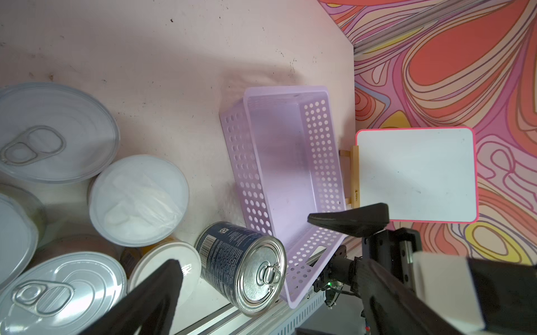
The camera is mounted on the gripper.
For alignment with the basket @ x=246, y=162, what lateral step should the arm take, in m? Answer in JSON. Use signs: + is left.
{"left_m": 0.033}

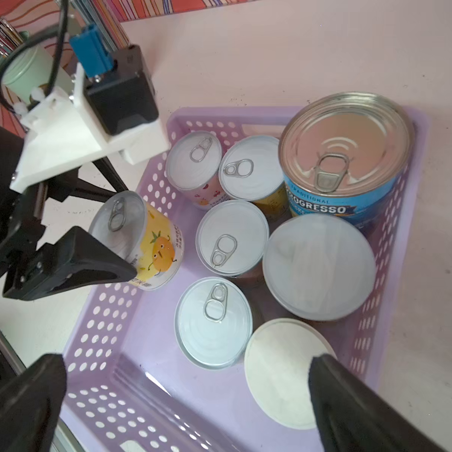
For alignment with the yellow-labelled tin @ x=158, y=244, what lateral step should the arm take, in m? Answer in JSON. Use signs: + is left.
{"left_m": 0.032}

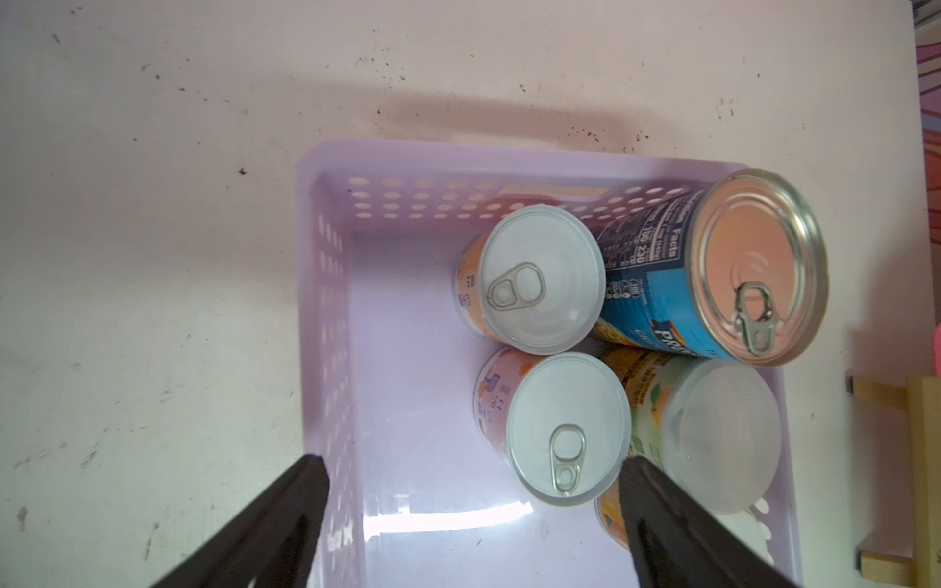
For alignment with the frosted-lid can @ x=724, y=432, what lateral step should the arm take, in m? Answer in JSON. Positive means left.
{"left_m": -0.131}

